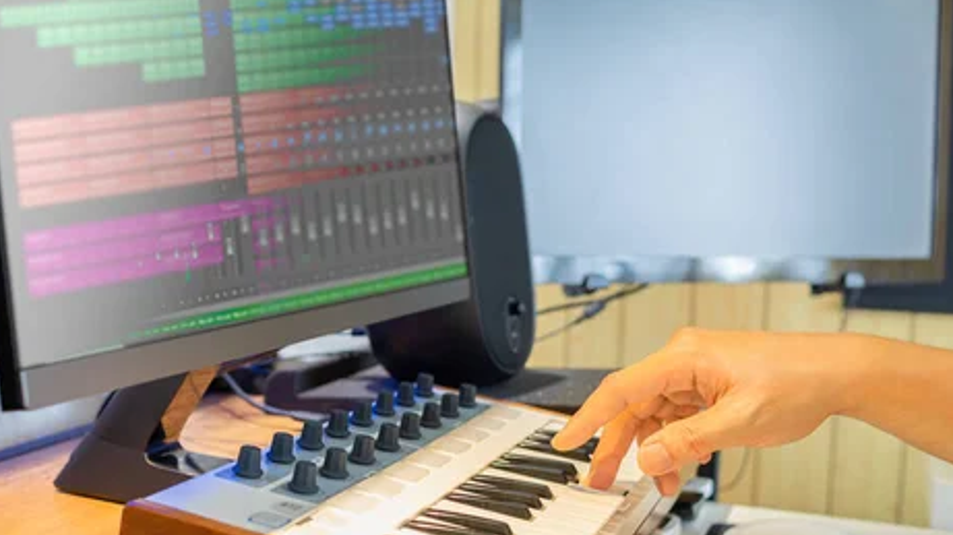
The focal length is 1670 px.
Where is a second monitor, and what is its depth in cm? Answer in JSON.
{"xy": [722, 108], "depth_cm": 176.1}
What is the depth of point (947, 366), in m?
1.081
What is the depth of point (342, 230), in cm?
116.9
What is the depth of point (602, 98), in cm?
172.3
